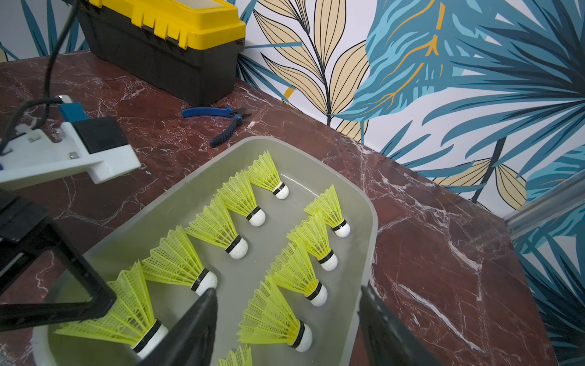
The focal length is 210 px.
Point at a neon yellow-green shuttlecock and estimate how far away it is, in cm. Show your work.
Location: (236, 193)
Edges: (229, 177), (249, 222)
Apparent size = √((249 − 229)² + (222 − 177)²) = 49 px
Real size ≈ 6.9 cm
Distance = focal length × real size ÷ apparent size = 210 × 6.9 ÷ 49 = 29.6 cm
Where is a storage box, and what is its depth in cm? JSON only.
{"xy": [177, 43], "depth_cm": 37.0}
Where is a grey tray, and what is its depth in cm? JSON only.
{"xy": [332, 321], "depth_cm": 25.0}
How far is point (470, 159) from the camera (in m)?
0.51
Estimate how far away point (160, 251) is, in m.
0.23
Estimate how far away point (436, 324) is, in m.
0.30
